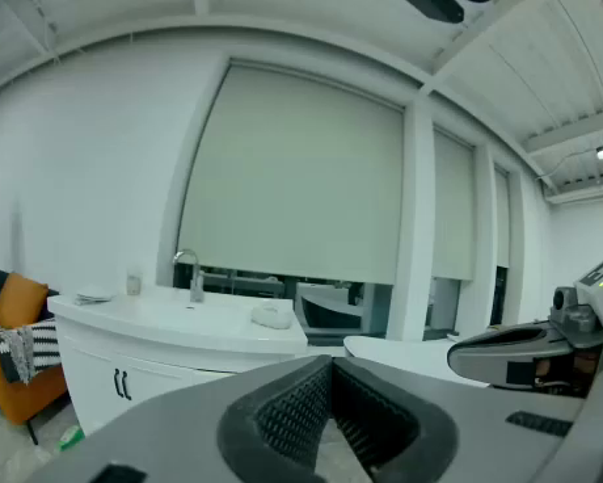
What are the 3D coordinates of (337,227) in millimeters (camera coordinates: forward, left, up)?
(1320, -243, 96)

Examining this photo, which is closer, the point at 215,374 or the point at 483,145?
the point at 215,374

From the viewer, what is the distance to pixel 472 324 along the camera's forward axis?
4.586 feet

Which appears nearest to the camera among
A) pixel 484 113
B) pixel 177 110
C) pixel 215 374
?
pixel 215 374

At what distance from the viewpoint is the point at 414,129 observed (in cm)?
135.6

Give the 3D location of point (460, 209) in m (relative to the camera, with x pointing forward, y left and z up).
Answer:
(1.531, -1.509, 0.341)

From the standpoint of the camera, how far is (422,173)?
130.8 centimetres

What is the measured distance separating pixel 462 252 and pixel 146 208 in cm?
244.3

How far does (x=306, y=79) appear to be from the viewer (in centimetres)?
138.2

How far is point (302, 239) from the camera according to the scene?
127.7 cm

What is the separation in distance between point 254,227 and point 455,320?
2139mm

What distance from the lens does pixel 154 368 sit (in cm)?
52.0

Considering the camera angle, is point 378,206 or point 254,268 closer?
point 254,268

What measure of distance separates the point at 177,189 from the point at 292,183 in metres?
0.716

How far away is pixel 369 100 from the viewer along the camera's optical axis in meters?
1.457

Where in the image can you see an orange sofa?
[22, 399]

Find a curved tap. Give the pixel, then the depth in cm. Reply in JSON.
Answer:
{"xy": [195, 290], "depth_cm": 89.7}

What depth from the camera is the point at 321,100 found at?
1.385 meters

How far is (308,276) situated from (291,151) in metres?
0.854

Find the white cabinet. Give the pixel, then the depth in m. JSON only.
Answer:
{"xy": [168, 353], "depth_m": 0.533}
